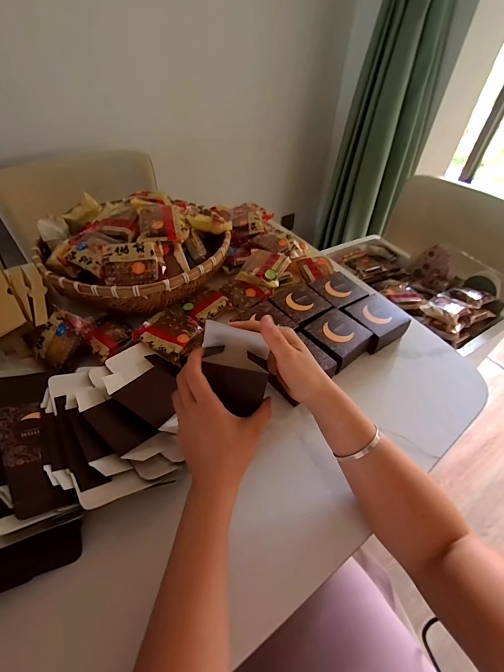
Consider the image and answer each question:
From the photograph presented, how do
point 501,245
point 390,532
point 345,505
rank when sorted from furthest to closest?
point 501,245, point 345,505, point 390,532

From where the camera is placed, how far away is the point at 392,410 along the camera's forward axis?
0.546m

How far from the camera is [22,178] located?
0.877 meters

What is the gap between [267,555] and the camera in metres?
0.366

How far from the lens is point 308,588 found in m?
0.353

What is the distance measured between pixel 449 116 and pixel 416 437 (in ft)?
4.267

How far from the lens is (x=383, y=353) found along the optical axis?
57.8cm

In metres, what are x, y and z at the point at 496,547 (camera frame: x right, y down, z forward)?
(0.762, 0.660, 1.021)

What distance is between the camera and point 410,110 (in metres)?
1.104

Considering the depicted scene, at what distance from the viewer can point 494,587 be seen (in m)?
0.293

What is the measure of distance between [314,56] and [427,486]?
5.041 ft

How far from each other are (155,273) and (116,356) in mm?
147

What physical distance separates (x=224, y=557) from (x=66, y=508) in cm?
17.6

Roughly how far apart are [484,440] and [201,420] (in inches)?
51.15

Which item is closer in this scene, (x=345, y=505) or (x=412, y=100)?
(x=345, y=505)

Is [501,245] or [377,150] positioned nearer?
[501,245]

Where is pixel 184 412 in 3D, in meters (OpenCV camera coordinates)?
(-0.076, 0.086, 0.369)

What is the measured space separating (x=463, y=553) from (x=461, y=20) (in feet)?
4.573

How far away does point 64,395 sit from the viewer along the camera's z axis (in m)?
0.435

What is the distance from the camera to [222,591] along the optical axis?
309 mm

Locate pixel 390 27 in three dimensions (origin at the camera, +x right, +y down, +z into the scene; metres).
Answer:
(0.432, -0.964, 1.023)

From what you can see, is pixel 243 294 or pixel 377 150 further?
pixel 377 150

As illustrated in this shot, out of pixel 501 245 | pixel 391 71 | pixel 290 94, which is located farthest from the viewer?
pixel 290 94
